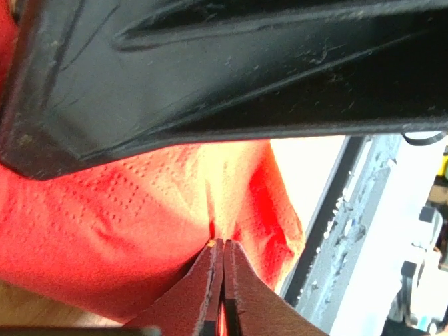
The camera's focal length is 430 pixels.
How close are the fingertips to the red paper napkin located at (x=42, y=210), distance-wise? A rough figure will do.
=> 3 in.
